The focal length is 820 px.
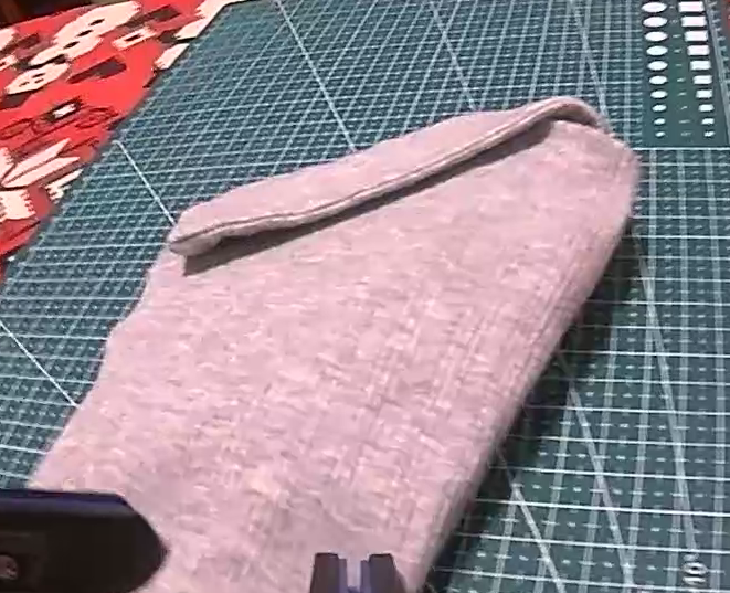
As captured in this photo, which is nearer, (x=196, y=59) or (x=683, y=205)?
(x=683, y=205)

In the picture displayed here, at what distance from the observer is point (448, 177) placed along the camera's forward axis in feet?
0.74

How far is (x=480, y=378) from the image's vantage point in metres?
0.18

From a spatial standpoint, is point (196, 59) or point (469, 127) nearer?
point (469, 127)

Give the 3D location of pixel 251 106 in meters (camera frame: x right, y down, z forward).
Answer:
(-0.052, -0.089, 0.373)

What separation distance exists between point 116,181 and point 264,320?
184 mm

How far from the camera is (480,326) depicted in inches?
7.39

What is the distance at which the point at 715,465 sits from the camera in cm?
18.1

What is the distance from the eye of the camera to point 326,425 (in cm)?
17.5

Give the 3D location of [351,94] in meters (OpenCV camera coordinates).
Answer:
(-0.006, -0.090, 0.359)

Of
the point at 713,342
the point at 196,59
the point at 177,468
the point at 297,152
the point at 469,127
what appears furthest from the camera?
the point at 196,59

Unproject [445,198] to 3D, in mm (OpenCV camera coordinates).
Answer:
(22, -27, 219)

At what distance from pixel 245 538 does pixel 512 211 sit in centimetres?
10.6

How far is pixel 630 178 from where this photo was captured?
22.4 centimetres

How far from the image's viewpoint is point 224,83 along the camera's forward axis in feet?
1.32

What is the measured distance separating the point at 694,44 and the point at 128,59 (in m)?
0.32

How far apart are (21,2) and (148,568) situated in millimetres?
2236

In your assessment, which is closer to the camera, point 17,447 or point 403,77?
point 17,447

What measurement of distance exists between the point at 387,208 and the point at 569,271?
54 millimetres

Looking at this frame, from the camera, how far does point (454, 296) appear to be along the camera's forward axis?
0.19 meters

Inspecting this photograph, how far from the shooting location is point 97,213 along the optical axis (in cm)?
34.1

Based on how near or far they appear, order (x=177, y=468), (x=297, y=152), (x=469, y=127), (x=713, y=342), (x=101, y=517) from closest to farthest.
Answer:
(x=101, y=517), (x=177, y=468), (x=713, y=342), (x=469, y=127), (x=297, y=152)

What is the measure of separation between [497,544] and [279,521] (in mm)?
52
